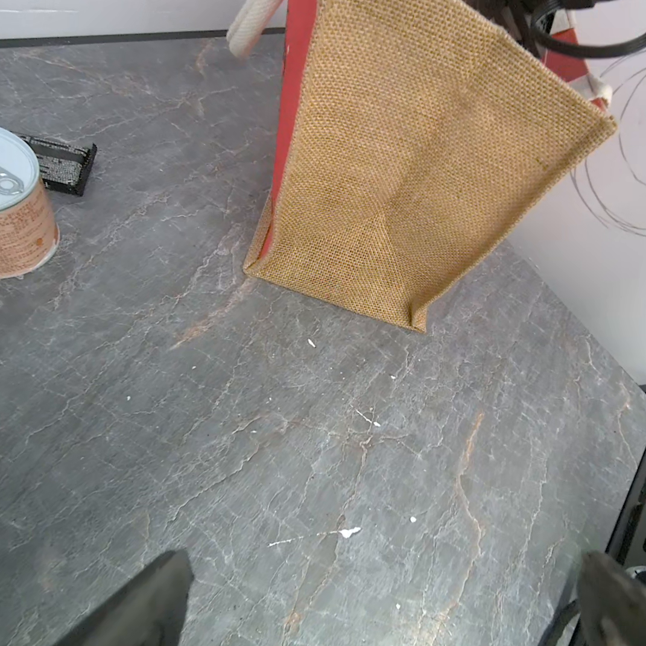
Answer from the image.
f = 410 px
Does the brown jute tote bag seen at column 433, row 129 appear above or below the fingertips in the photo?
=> In the photo, the brown jute tote bag seen at column 433, row 129 is above the fingertips.
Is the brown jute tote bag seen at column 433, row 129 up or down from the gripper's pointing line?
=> It's up.
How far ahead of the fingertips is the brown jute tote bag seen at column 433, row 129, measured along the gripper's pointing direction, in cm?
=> Estimated 24.5 centimeters.
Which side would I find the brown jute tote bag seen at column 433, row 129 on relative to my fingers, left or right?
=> right
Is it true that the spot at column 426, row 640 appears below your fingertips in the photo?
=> Yes.
